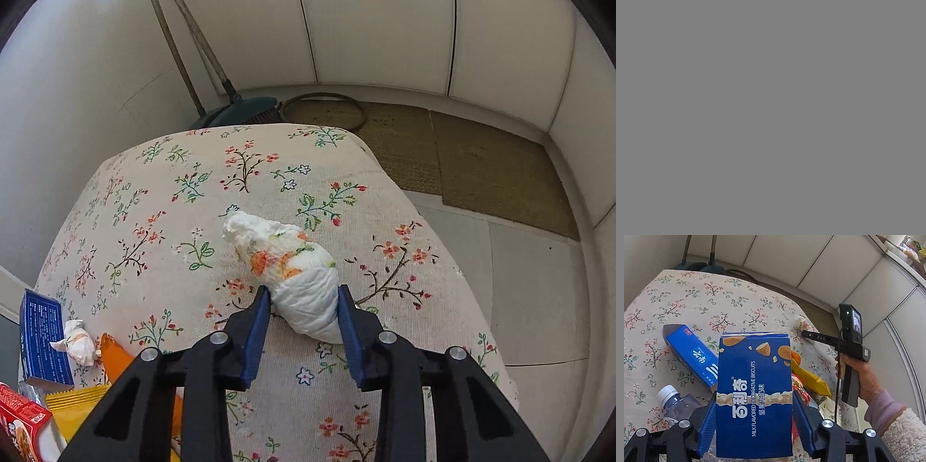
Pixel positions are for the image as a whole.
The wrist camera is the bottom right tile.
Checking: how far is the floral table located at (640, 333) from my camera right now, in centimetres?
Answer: Around 23.2 cm
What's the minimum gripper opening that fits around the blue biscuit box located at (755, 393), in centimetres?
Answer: Around 5.2 cm
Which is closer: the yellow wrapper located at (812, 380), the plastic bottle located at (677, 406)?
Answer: The plastic bottle
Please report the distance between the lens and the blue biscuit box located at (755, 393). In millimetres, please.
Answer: Around 102 mm
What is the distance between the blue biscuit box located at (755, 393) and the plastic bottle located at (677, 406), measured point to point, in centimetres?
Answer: Around 11.9 cm
